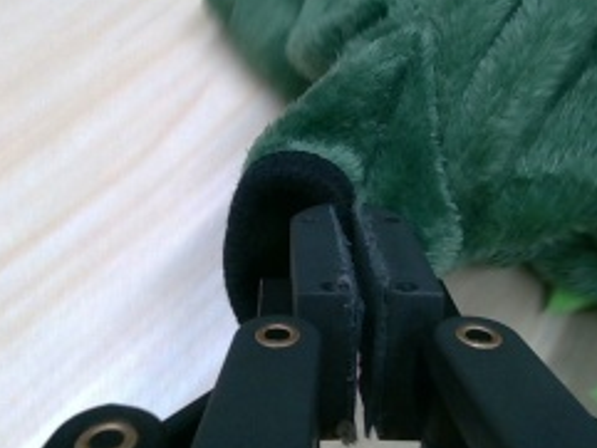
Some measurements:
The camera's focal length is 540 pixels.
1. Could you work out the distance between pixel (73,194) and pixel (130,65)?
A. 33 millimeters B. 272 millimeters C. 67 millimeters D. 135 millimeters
C
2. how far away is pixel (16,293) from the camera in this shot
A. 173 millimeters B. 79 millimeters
A
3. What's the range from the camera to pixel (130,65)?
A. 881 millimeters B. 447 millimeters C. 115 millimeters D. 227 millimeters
D
